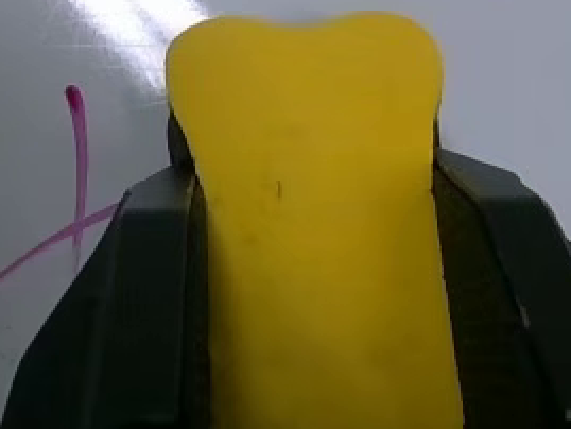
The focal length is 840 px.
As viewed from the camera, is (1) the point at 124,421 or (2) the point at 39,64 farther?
(2) the point at 39,64

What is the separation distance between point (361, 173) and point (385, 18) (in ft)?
0.072

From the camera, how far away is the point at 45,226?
11.4cm

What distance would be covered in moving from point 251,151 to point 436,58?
0.027 m

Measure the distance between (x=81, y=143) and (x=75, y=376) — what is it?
5.6cm

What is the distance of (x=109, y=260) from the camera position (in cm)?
7.7

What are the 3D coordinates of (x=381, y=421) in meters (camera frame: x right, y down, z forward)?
(0.009, 0.020, 0.084)

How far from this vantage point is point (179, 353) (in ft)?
0.217

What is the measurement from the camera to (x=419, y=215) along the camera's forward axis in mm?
93

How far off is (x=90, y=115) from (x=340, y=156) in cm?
4.1

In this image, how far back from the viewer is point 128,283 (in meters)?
0.073

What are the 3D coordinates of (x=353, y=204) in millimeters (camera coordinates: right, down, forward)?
(7, -1, 92)

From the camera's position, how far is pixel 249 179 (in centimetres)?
9.2

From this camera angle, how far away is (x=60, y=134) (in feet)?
0.382

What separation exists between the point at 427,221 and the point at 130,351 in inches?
1.55

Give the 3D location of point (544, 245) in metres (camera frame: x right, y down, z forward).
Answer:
(0.023, 0.003, 0.079)

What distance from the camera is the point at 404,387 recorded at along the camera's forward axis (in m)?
0.085

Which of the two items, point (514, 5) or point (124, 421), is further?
point (514, 5)

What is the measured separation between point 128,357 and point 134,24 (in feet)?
0.218

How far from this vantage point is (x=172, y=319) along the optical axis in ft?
0.225

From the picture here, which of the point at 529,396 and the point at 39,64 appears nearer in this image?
the point at 529,396
